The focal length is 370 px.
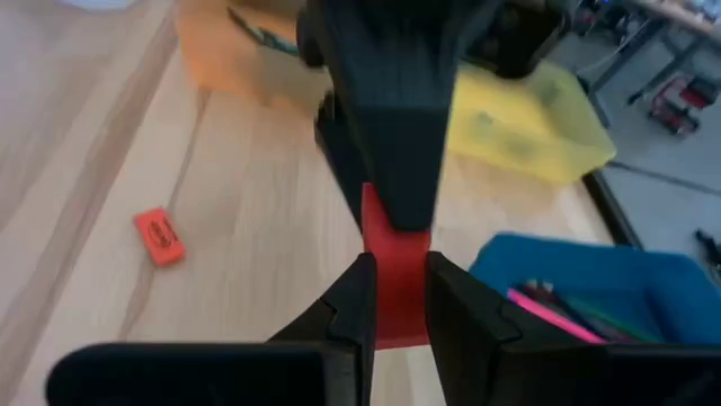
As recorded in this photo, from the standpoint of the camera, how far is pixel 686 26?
215.6 cm

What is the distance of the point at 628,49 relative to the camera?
2.605 m

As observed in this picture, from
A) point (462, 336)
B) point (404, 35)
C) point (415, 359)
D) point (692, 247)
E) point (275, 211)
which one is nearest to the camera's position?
point (462, 336)

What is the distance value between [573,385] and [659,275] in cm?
44.6

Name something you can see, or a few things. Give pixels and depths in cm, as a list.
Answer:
- red eraser [394, 283]: 10.3 cm

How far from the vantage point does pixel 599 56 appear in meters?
3.360

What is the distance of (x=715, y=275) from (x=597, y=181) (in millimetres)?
2296

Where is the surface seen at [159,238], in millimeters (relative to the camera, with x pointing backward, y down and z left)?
(-258, 24, 144)

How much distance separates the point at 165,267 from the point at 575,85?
0.586 meters

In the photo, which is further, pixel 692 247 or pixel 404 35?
pixel 692 247

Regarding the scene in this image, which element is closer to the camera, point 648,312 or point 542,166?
point 648,312

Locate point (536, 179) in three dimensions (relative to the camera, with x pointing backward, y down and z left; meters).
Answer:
(-0.471, -0.033, -0.228)

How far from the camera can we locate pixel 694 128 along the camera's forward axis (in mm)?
3037

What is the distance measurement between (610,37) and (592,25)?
29.9 centimetres

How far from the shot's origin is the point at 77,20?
0.363 meters

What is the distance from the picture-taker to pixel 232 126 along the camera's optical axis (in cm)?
35.0

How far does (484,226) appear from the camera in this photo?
0.388 meters

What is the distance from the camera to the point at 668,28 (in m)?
2.416
